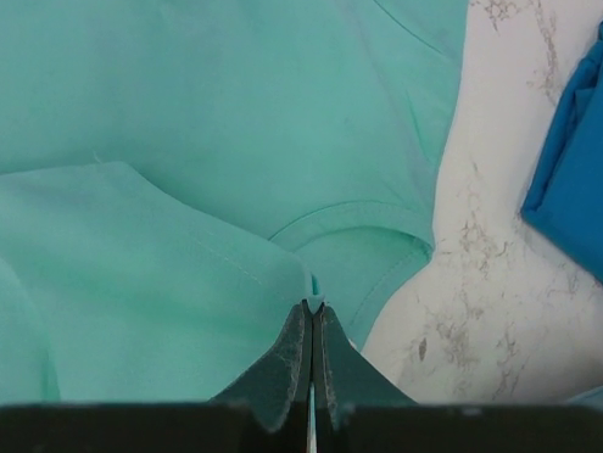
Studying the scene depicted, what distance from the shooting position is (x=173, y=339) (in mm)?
228

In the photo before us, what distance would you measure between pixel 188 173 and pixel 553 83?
0.29 metres

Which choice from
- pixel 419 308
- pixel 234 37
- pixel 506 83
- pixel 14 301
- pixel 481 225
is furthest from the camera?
pixel 506 83

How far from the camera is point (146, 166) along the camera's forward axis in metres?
0.24

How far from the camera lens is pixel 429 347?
11.50 inches

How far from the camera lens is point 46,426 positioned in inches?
1.32

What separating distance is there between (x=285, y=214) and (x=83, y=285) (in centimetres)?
10.9

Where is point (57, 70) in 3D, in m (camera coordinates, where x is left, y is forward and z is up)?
(0.116, 0.235, 0.074)

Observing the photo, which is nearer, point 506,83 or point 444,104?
point 444,104

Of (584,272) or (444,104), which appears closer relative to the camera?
(444,104)

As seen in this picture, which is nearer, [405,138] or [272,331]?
[272,331]

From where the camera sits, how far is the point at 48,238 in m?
0.21

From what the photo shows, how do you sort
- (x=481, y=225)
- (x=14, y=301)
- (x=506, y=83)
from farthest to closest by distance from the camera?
(x=506, y=83) → (x=481, y=225) → (x=14, y=301)

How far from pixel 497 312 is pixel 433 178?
10.2 centimetres

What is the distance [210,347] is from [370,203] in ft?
0.41

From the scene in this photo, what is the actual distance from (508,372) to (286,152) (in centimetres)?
20.9

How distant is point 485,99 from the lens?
33.7 centimetres

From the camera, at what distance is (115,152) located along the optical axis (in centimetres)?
24.0

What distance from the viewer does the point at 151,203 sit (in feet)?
0.76

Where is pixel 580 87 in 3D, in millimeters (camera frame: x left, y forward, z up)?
(-218, 367, 109)

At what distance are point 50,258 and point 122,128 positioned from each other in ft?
0.24

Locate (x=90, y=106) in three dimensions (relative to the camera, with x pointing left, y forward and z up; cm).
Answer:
(10.2, 23.8, 5.8)

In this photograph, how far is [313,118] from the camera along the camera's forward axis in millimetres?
283
